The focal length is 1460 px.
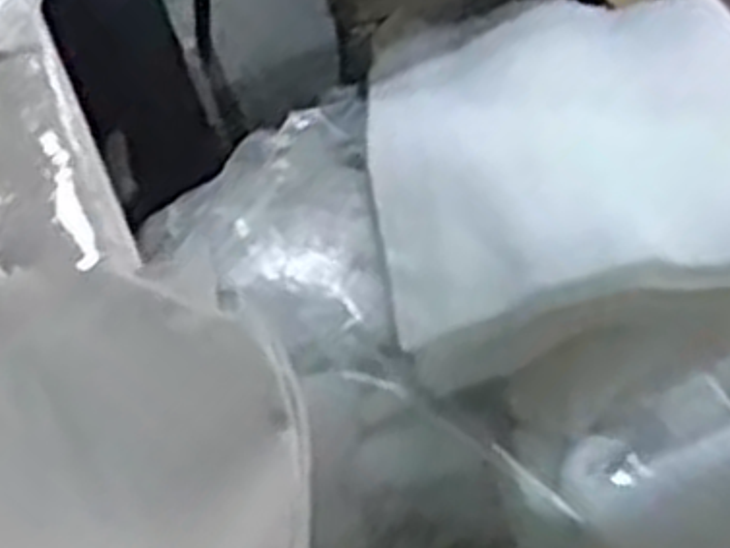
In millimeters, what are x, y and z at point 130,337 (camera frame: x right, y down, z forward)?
(-130, 36, 822)

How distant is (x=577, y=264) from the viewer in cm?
128.7

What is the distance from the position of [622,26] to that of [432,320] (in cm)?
46.0

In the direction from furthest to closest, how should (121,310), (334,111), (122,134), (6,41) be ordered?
(122,134) → (334,111) → (6,41) → (121,310)

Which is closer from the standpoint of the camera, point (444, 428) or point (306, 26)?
point (444, 428)

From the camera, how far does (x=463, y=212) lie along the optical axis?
1.330 metres

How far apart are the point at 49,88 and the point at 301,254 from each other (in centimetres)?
40.7

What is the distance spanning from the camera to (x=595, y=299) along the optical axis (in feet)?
4.164

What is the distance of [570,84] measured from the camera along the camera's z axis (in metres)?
1.434

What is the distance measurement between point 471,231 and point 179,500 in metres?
0.601

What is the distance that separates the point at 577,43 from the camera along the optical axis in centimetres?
153.8

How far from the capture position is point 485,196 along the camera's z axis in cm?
133.1

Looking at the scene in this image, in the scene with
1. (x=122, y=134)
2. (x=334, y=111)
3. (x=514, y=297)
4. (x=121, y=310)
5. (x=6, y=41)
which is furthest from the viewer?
(x=122, y=134)

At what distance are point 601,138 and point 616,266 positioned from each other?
0.534 feet

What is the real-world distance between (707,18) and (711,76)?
133mm

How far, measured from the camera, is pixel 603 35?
5.074 feet

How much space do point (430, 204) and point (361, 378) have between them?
0.563ft

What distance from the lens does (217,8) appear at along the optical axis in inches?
79.55

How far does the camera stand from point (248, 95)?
6.764ft

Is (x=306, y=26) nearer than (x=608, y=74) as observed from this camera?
No

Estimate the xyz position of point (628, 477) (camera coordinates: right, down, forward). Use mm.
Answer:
(224, 173, 1238)

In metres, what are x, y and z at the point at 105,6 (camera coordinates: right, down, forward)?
(-0.301, -0.311, 1.713)
